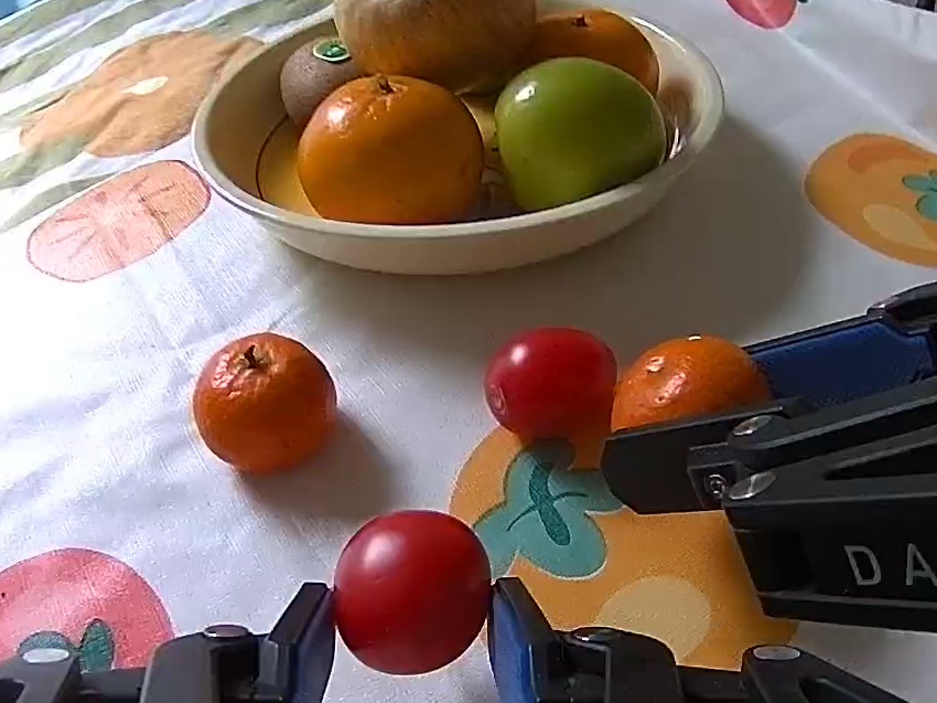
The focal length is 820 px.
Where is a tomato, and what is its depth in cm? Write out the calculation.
Position in the image: (412, 592)
Endpoints: (412, 510), (412, 674)
Size in pixels = 674 - 510 = 164 px
Real size ≈ 3.0 cm
Depth = focal length · real size / size in pixels = 820 · 3.0 / 164 = 15.0 cm
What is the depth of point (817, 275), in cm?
25.3
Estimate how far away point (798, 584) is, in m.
0.103
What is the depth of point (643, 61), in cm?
28.4
